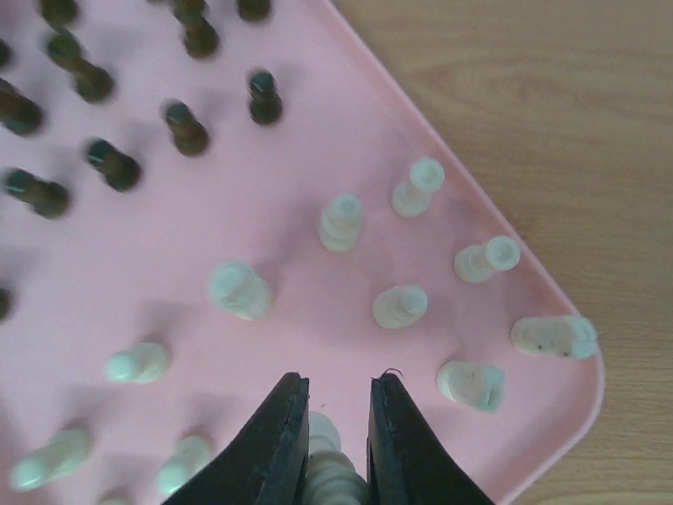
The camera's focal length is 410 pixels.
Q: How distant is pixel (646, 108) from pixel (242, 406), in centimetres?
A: 24.5 cm
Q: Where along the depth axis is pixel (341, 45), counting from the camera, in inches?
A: 7.9 in
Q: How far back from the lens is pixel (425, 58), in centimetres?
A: 20.8 cm
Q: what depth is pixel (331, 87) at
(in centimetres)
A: 19.8 cm
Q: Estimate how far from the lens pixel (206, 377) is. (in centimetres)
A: 16.7 cm
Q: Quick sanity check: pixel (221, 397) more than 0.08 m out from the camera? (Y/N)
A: Y
